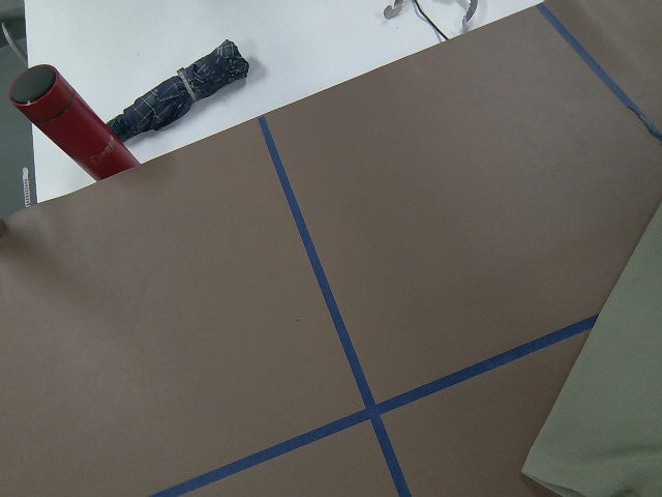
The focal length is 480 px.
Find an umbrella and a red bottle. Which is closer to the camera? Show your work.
Umbrella: at (167, 103), depth ≈ 76.6 cm
Red bottle: at (39, 92), depth ≈ 54.8 cm
Comparison: 54.8 < 76.6
Closer: red bottle
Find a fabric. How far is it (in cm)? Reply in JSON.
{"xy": [598, 444], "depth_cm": 41.6}
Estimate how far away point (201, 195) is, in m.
0.60
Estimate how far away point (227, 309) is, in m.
0.53
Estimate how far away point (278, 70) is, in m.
0.81
